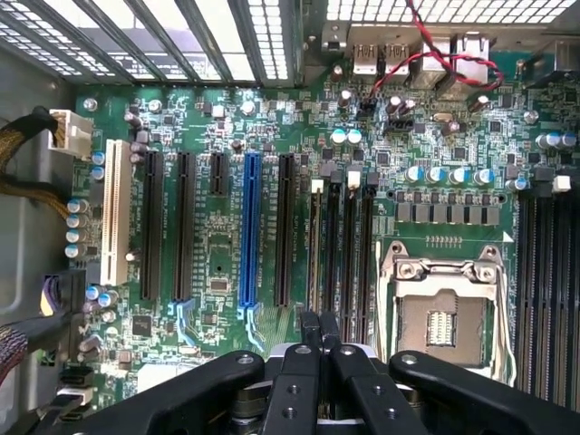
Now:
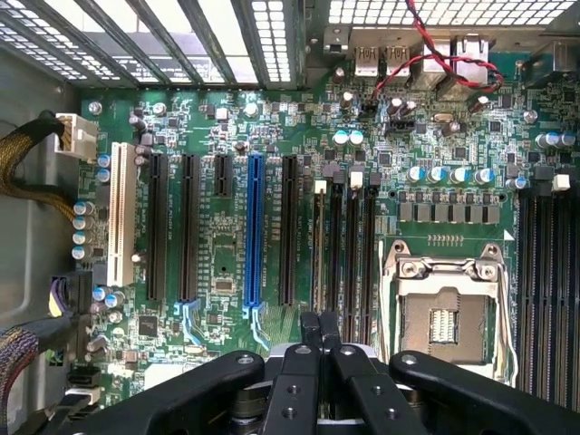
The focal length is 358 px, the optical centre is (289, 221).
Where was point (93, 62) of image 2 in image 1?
[88, 57]
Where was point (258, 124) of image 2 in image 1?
[255, 122]
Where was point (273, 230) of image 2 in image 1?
[269, 230]
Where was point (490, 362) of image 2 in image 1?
[488, 365]
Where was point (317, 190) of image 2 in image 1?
[314, 190]
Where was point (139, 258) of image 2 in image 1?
[133, 257]
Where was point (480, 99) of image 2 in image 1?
[480, 98]
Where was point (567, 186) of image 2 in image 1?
[568, 187]
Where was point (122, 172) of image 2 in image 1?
[117, 170]
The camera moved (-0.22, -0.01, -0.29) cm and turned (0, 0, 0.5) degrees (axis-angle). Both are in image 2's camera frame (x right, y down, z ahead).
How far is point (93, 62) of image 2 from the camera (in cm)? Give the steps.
Same point in image 1: (88, 57)
Lens distortion: small
With the camera's turn undone = (88, 57) rotated by (0, 0, -0.5) degrees = (87, 59)
Disparity in x = 87 − 93 = -6 px, too small to triangulate
Depth by eye ≈ 19.2 cm
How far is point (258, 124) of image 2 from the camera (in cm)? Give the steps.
Same point in image 1: (255, 122)
Lens distortion: small
With the camera's turn undone = (255, 122) rotated by (0, 0, -0.5) degrees = (254, 122)
Disparity in x = 254 − 258 = -4 px, too small to triangulate
Depth by eye ≈ 22.3 cm
